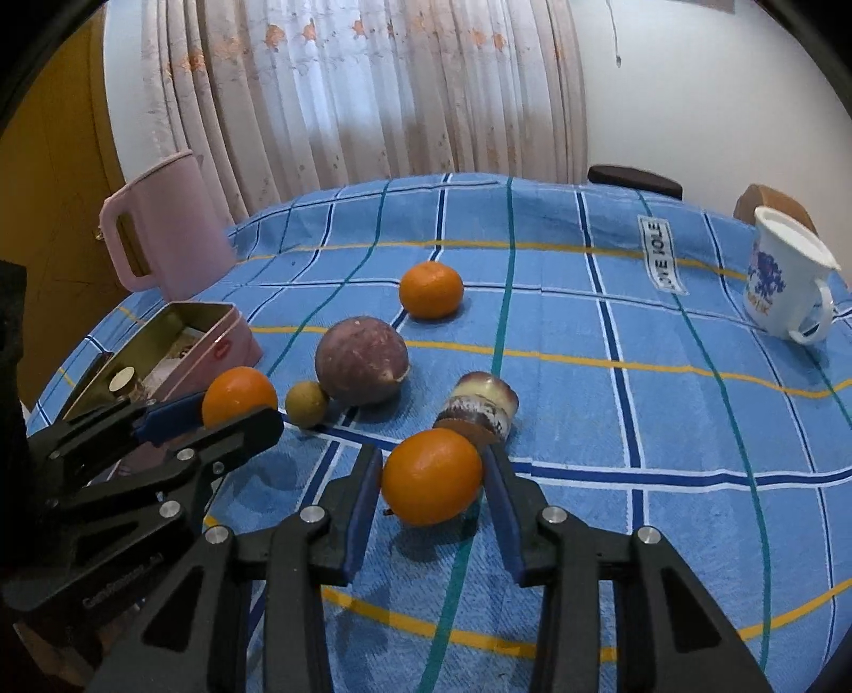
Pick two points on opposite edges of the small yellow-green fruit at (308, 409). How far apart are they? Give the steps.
Actual size ≈ 2.5 cm
Edges: (295, 384), (316, 425)
Size in pixels = sqrt((316 - 295)^2 + (425 - 384)^2) = 46 px
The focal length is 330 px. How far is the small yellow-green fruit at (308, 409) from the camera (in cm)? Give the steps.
Depth = focal length * actual size / size in pixels = 330 * 2.5 / 46 = 17.9 cm
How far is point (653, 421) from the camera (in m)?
0.14
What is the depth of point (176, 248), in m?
0.34
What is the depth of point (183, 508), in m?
0.07
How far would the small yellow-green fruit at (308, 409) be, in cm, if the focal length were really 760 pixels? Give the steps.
Depth = focal length * actual size / size in pixels = 760 * 2.5 / 46 = 41.3 cm
